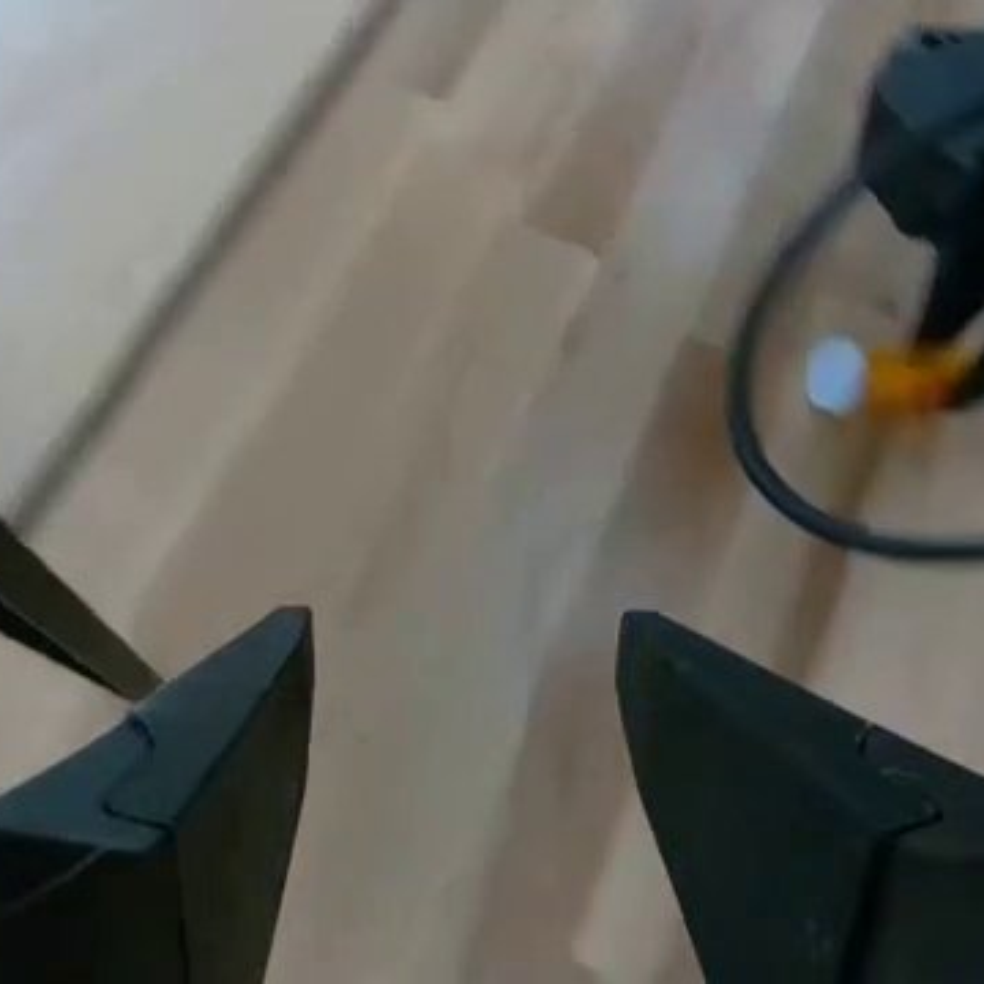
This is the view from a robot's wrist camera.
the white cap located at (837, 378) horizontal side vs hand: right
